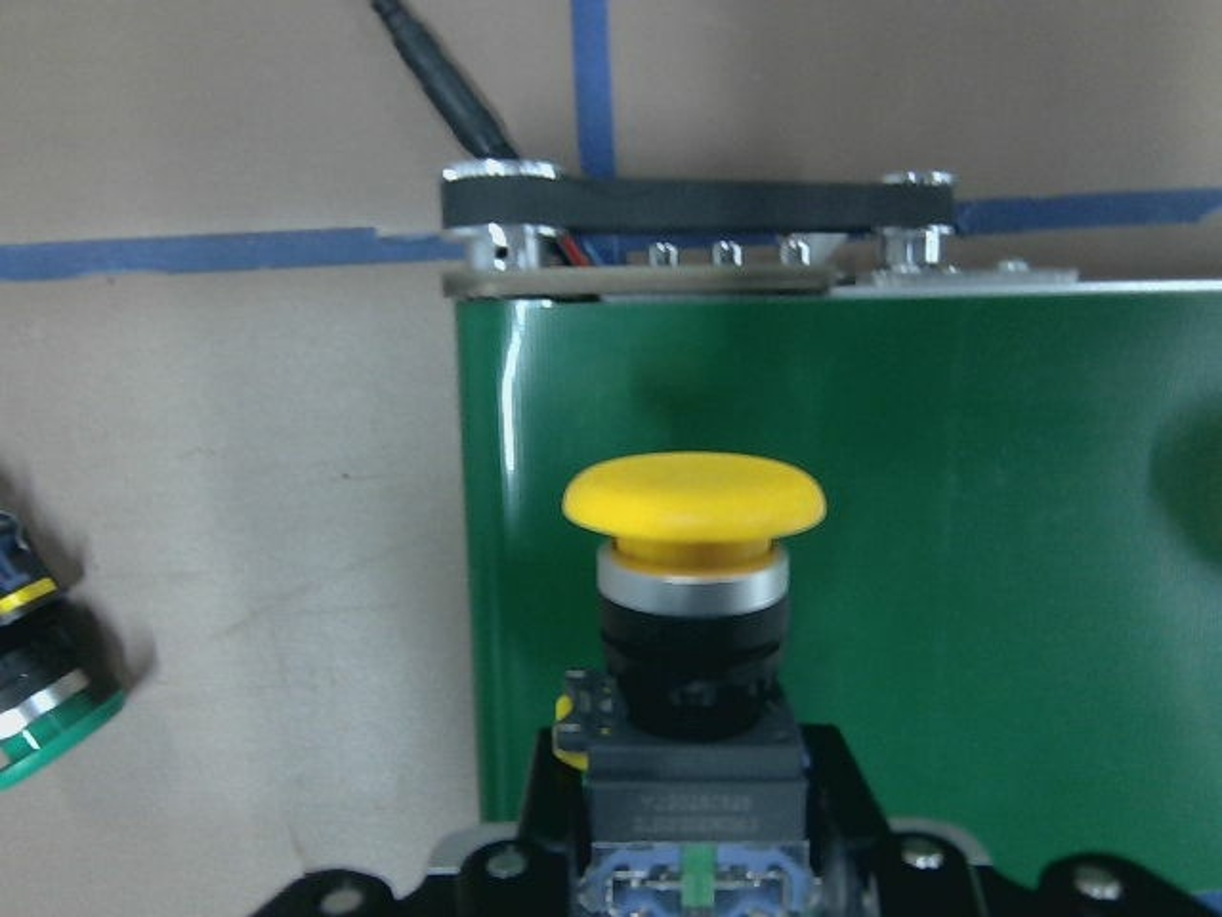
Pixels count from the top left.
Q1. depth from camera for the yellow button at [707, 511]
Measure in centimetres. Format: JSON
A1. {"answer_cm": 13.3}

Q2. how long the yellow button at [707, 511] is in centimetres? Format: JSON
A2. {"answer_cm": 4.2}

